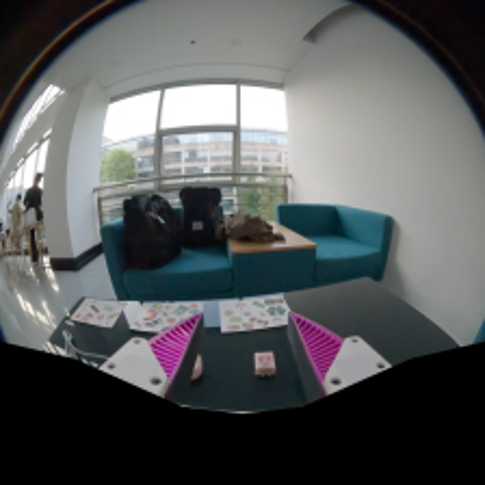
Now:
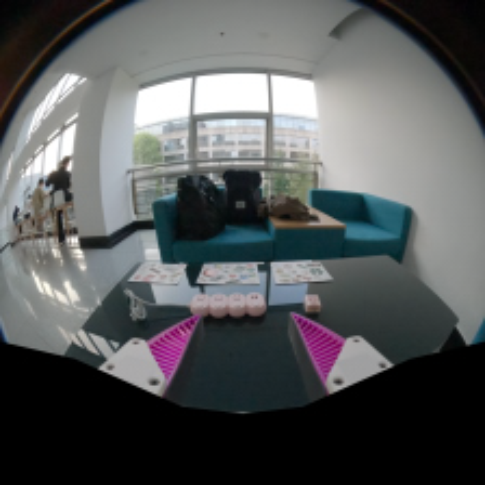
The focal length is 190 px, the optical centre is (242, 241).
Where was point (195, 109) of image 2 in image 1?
[162, 124]
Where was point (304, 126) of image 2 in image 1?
[276, 140]
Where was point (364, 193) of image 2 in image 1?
[337, 205]
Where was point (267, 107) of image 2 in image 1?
[235, 119]
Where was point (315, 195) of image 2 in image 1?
[282, 211]
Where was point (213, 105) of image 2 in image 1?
[180, 118]
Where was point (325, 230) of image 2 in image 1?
[292, 251]
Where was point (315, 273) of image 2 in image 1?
[274, 314]
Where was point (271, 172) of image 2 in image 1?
[239, 187]
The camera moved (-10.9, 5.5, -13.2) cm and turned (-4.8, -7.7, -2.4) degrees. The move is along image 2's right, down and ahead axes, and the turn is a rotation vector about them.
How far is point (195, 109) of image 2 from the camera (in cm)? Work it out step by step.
In image 1: (162, 124)
Lens distortion: too large to triangulate
Estimated depth: about 259.2 cm
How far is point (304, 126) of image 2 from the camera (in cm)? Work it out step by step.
In image 1: (276, 140)
Lens distortion: too large to triangulate
Estimated depth: about 267.8 cm
